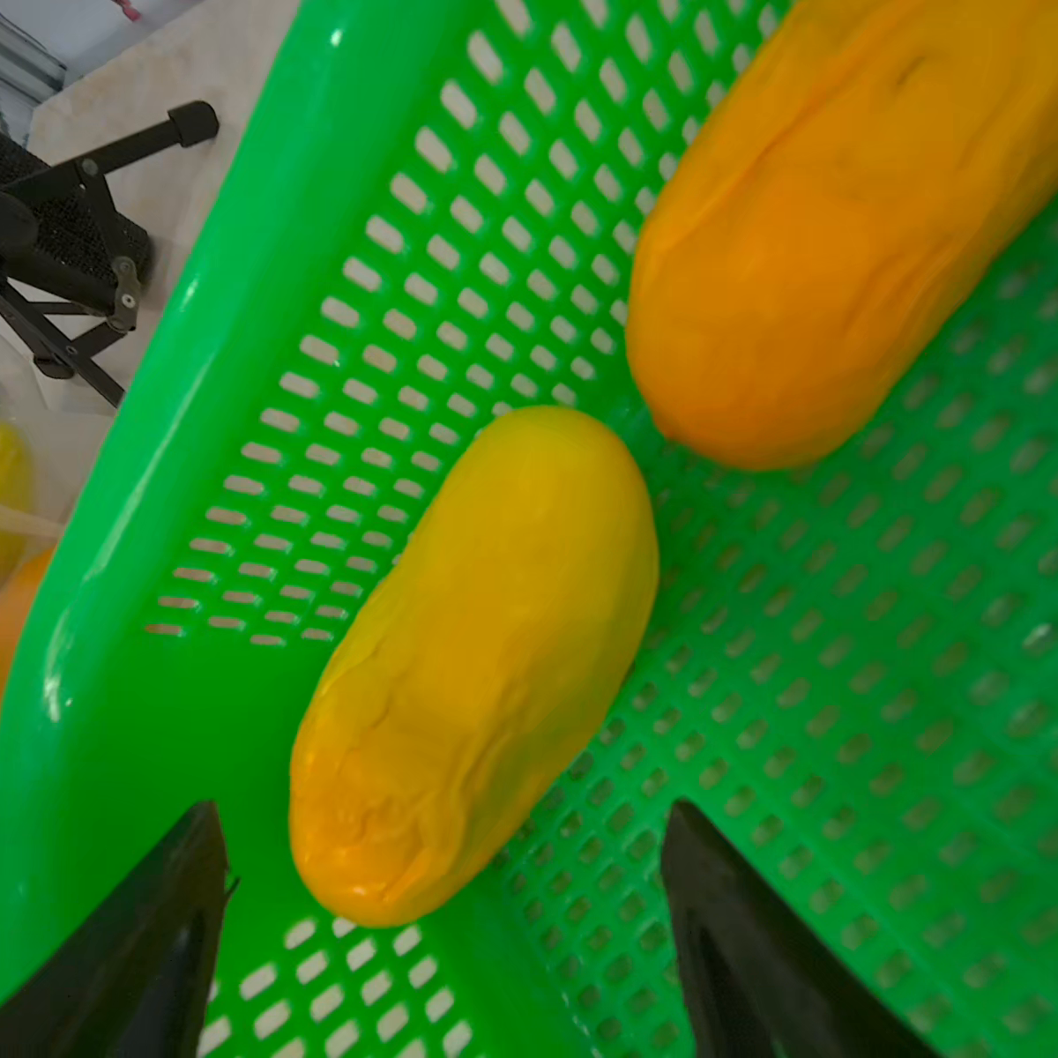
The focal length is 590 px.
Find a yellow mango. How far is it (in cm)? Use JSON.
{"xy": [482, 659], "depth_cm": 11.1}
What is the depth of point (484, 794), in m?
0.115
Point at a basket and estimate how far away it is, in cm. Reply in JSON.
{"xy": [976, 681], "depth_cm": 10.9}
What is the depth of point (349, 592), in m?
0.153
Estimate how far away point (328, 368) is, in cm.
12.5
